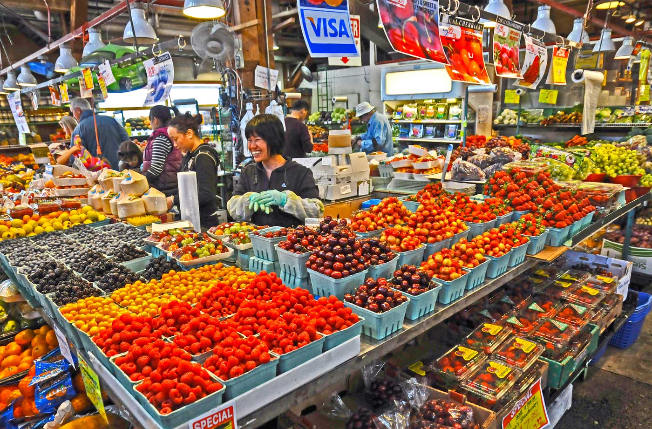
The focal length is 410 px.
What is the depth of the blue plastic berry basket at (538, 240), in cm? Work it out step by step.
Edges: (548, 229), (526, 254)
Real span ≈ 20.9 cm
Span in the image = √((548 − 526)² + (254 − 229)²) = 33 px
Distance from the camera = focal length × real span ÷ span in the image = 410 × 20.9 ÷ 33 = 259.7 cm
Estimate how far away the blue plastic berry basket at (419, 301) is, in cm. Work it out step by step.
Edges: (403, 294), (440, 284)
Real span ≈ 17.5 cm
Span in the image = √((440 − 403)² + (294 − 284)²) = 38 px
Distance from the camera = focal length × real span ÷ span in the image = 410 × 17.5 ÷ 38 = 188.8 cm
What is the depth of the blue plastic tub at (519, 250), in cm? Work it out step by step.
Edges: (523, 237), (515, 266)
Real span ≈ 18.9 cm
Span in the image = √((523 − 515)² + (266 − 237)²) = 30 px
Distance from the camera = focal length × real span ÷ span in the image = 410 × 18.9 ÷ 30 = 258.3 cm
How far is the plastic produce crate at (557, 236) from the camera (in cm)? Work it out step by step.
Edges: (547, 236), (567, 236)
Real span ≈ 14.4 cm
Span in the image = 567 − 547 = 20 px
Distance from the camera = focal length × real span ÷ span in the image = 410 × 14.4 ÷ 20 = 295.2 cm
